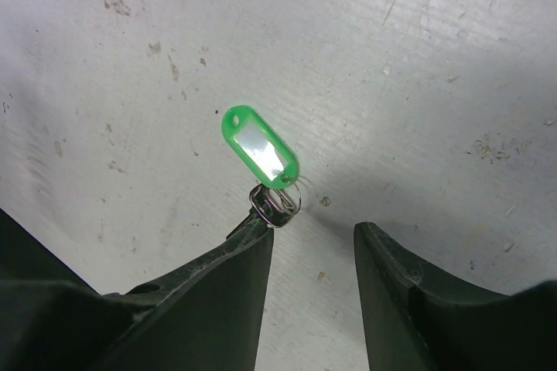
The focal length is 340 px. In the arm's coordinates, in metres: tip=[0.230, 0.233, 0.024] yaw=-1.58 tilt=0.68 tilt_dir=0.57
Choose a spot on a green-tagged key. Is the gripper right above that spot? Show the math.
Green-tagged key: pixel (258, 146)
Going straight down, the gripper lands at: (328, 211)
Offset right in the image ≈ -0.035 m
Offset up in the image ≈ 0.030 m
Image right, in the arm's axes = (cos(yaw), sin(yaw)) = (cos(-1.58), sin(-1.58)) = (-0.009, -1.000)
Image up, in the arm's axes = (-sin(yaw), cos(yaw)) = (1.000, -0.009)
Move = offset right × image right + offset up × image up = -0.035 × (-0.009, -1.000) + 0.030 × (1.000, -0.009) = (0.030, 0.035) m
Target = tip + move = (0.230, 0.233) + (0.030, 0.035) = (0.260, 0.268) m
Distance to move = √(0.030² + 0.035²) = 0.046 m
Lined up (within 0.02 m)? 0.046 ≥ 0.02, so no
